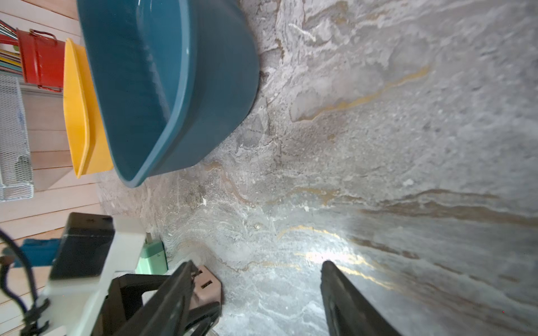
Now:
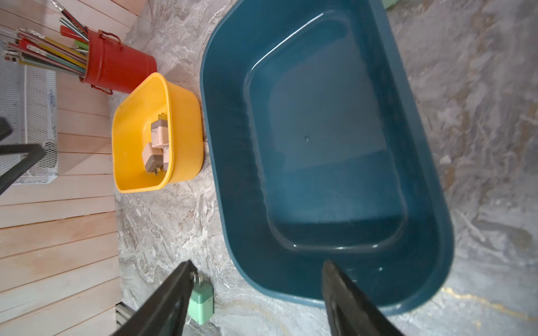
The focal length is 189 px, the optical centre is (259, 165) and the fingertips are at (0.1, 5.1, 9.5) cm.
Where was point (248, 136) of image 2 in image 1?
[143, 58]
